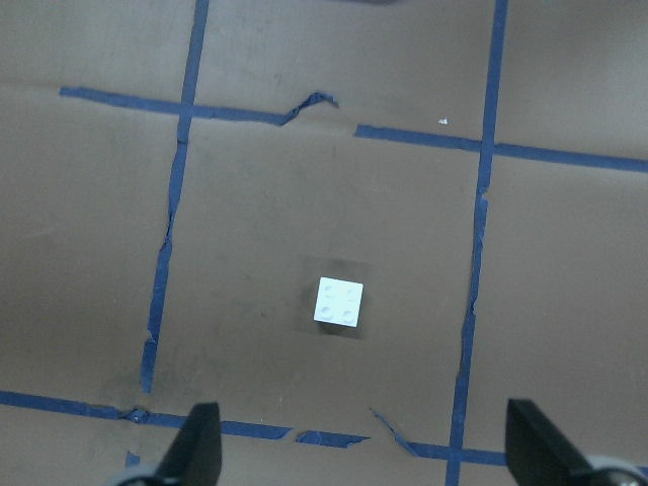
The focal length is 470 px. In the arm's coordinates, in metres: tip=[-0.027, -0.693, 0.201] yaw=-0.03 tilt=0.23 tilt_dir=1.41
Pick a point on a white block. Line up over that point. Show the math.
White block: pixel (338, 296)
Spot straight below the gripper: (336, 349)
Offset right in the image ≈ 0.002 m
Offset up in the image ≈ 0.041 m
Image right, in the arm's axes = (cos(yaw), sin(yaw)) = (cos(-0.03), sin(-0.03)) = (1.000, -0.030)
Image up, in the arm's axes = (-sin(yaw), cos(yaw)) = (0.030, 1.000)
Move = offset right * image right + offset up * image up = 0.002 * (1.000, -0.030) + 0.041 * (0.030, 1.000) = (0.003, 0.041) m
Goal = tip + move = (-0.027, -0.693) + (0.003, 0.041) = (-0.024, -0.652) m
Length of the move = sqrt(0.003^2 + 0.041^2) = 0.041 m
Lined up before moving (within 0.02 m)? 0.041 >= 0.02, so no
